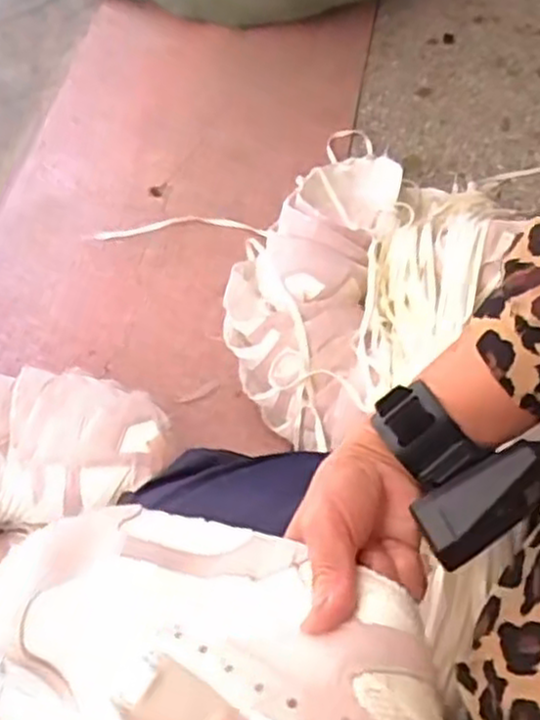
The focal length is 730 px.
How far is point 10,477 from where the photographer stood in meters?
0.767

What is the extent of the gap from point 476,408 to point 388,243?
589 mm

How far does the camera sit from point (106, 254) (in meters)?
1.098

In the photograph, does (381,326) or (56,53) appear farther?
(56,53)

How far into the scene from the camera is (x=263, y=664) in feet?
1.061

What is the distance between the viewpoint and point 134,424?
2.482 ft

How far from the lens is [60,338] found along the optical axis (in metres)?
1.052

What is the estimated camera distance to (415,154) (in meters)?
1.166

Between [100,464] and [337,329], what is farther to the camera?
[337,329]

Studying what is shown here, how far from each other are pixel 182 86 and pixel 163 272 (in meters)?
0.372

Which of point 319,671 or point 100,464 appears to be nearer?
point 319,671

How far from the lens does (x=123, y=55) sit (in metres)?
1.273

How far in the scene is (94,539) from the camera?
1.258 ft

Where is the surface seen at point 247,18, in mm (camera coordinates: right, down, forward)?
(-41, -604, 1238)

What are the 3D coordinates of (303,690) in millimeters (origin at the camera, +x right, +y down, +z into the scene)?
(15, 131, 311)

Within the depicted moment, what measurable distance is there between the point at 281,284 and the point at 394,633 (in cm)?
60.5

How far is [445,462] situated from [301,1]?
101.5 centimetres

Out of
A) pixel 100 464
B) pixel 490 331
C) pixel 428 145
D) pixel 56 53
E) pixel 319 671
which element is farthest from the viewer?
pixel 56 53

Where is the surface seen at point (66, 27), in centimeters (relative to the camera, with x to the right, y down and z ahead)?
(-38.4, -63.1, 136.6)

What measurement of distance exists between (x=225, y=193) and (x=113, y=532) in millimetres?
837

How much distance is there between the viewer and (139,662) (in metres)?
0.353

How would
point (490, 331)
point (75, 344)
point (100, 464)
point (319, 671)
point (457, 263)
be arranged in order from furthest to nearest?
point (75, 344)
point (457, 263)
point (100, 464)
point (490, 331)
point (319, 671)

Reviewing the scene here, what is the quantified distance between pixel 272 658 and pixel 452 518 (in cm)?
10.3
